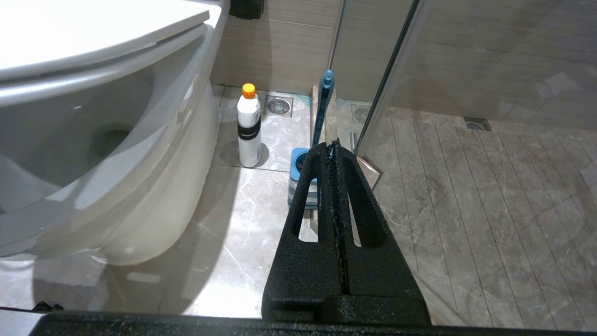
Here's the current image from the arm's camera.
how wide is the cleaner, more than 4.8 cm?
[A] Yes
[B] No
A
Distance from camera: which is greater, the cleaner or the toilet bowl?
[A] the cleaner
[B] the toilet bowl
A
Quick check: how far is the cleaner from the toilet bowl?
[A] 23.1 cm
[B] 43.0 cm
B
